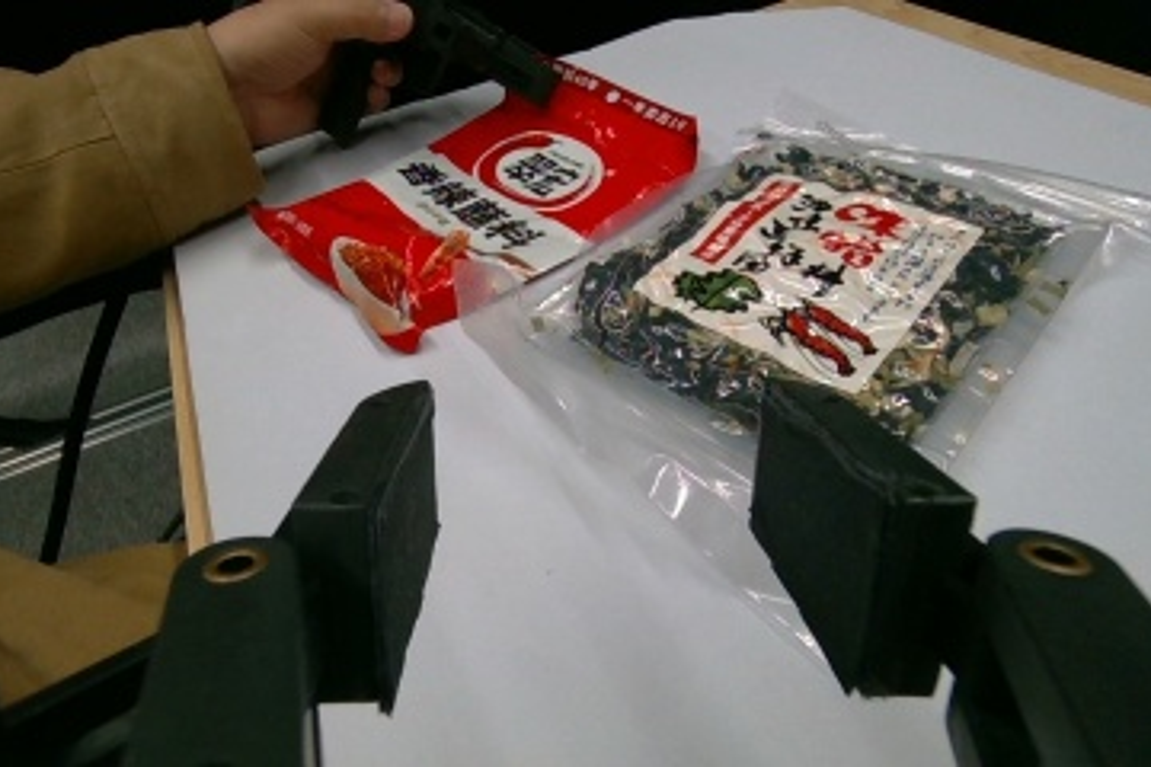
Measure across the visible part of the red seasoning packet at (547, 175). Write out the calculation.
Actual size ≈ 21.4 cm
Edges: (326, 281), (678, 113)
Size in pixels = √((678 - 326)² + (281 - 113)²) = 390 px
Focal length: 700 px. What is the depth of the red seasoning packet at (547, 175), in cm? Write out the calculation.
Distance = focal length × actual size / size in pixels = 700 × 21.4 / 390 = 38.4 cm
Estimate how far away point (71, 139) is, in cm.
35.4
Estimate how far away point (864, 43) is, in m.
0.47
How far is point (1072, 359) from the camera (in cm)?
25.9
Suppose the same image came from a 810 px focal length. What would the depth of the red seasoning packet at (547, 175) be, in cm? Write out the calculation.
Distance = focal length × actual size / size in pixels = 810 × 21.4 / 390 = 44.4 cm
